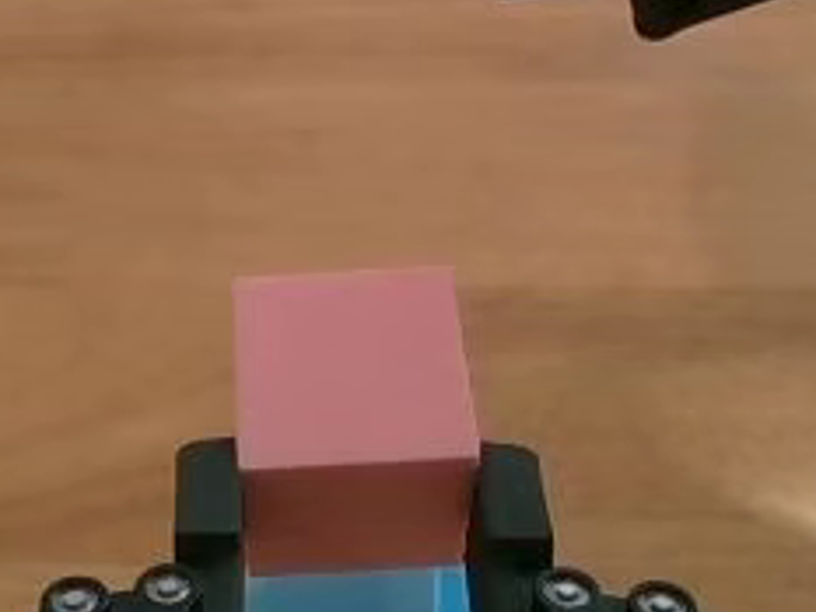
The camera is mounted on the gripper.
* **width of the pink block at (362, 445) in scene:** 28mm
